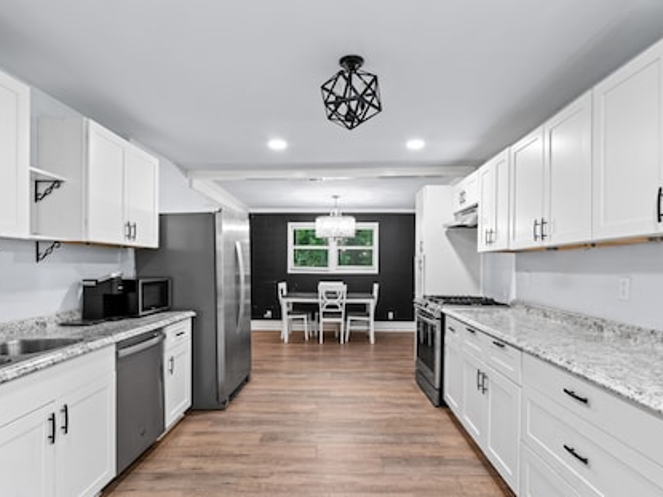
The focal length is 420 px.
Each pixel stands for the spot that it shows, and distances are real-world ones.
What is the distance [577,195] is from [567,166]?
20 centimetres

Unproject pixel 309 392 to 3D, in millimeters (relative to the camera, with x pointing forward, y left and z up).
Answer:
(4157, 221, -1433)

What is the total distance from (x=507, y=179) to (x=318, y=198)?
4.24m

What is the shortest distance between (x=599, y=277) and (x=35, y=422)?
9.98 feet

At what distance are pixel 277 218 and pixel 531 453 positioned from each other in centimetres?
692

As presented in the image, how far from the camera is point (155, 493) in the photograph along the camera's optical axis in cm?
234

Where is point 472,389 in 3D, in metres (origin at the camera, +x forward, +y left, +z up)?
(2.92, -0.99, -0.99)

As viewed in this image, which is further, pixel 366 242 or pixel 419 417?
pixel 366 242

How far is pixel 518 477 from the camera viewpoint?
2.12 m

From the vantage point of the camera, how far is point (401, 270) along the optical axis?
27.0ft

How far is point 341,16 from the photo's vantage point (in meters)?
2.00

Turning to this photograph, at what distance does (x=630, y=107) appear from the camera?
1827mm

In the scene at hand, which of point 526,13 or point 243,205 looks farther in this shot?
point 243,205

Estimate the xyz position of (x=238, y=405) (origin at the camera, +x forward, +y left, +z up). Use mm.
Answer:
(3767, 833, -1413)

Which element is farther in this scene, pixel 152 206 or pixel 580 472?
pixel 152 206

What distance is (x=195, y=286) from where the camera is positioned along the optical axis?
363cm

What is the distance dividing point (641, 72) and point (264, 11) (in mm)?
1647

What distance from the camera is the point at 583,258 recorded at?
2.76 meters

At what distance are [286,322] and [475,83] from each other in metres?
5.06

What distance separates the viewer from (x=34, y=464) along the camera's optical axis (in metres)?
1.75

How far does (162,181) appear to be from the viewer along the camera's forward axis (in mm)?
4446

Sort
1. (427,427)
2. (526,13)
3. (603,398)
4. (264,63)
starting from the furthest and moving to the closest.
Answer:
(427,427) → (264,63) → (526,13) → (603,398)

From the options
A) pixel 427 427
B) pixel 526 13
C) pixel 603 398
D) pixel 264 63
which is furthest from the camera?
pixel 427 427
